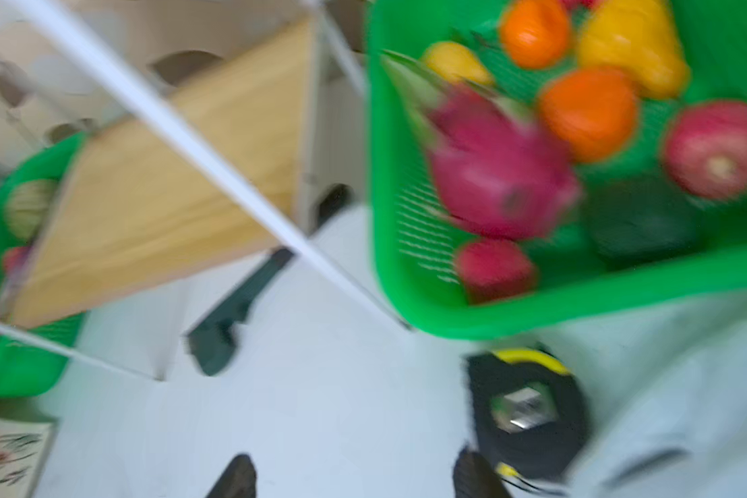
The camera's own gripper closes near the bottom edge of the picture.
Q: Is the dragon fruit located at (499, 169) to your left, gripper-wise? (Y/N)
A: N
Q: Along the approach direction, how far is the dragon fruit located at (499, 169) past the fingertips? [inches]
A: Roughly 8.4 in
